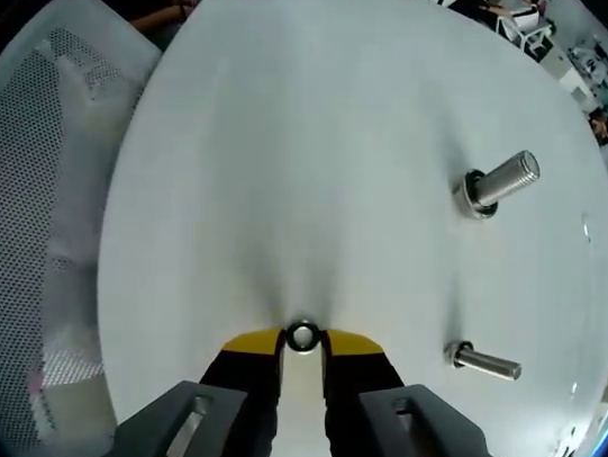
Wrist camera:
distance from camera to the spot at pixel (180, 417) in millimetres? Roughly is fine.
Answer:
44
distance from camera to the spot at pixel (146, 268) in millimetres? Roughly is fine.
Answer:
126
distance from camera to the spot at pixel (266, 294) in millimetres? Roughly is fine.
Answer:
126
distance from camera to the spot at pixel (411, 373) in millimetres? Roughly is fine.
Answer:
117
